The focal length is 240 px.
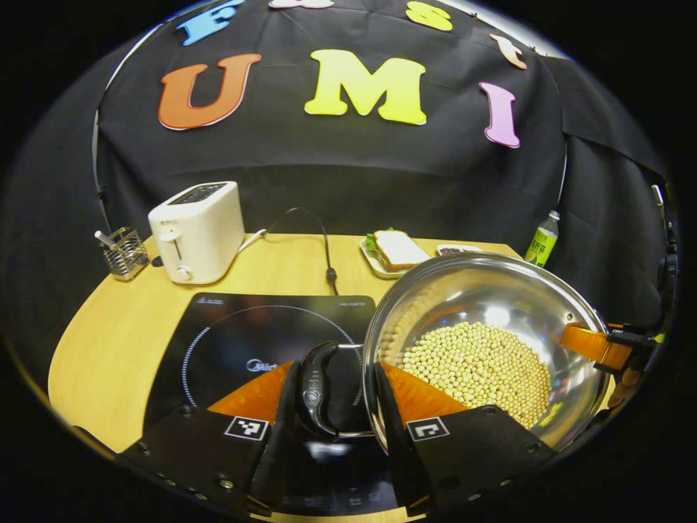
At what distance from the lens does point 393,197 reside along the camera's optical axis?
2.173ft

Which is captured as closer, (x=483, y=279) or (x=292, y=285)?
(x=483, y=279)

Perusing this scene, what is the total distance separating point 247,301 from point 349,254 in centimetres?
26.7

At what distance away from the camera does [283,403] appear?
0.270 feet

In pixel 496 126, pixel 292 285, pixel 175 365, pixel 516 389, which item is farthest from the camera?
pixel 496 126

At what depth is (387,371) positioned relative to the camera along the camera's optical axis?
116 mm

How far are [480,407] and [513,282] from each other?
21.1 centimetres

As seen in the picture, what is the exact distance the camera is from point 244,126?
1.533ft

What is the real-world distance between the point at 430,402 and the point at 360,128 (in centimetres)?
66.2

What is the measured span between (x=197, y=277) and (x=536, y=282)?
1.654 feet

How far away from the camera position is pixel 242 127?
46.8 centimetres

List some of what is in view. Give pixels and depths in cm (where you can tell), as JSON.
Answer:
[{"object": "small wire rack", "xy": [125, 253]}, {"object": "black glass induction cooktop", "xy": [229, 334]}, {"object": "white toaster", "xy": [197, 231], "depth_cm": 30.5}]

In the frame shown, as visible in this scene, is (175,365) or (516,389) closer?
(516,389)

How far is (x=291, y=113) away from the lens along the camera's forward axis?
0.478 metres

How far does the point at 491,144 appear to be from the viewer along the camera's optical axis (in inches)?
21.59

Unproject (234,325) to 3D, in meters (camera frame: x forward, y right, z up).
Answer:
(0.261, -0.146, -0.091)

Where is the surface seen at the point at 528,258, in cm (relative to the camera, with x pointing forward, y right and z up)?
(45.1, 44.6, 1.2)

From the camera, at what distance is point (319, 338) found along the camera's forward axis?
25.8cm
